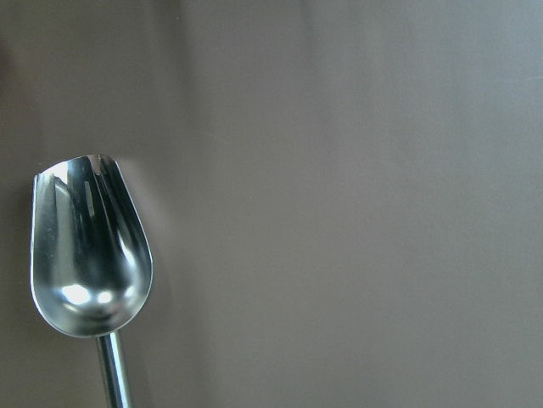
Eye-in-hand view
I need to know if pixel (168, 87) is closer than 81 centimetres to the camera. yes
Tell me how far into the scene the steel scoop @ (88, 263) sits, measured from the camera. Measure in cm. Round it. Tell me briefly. From where the picture was taken, the steel scoop @ (88, 263) is about 32 centimetres away.
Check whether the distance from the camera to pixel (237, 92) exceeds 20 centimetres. yes
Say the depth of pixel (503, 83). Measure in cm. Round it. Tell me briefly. From the viewpoint of this photo, pixel (503, 83) is 35 centimetres away.
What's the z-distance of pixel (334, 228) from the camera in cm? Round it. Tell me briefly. Pixel (334, 228) is at a depth of 35 centimetres.
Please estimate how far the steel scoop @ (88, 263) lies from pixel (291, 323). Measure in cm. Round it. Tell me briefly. The distance from the steel scoop @ (88, 263) to pixel (291, 323) is 18 centimetres.
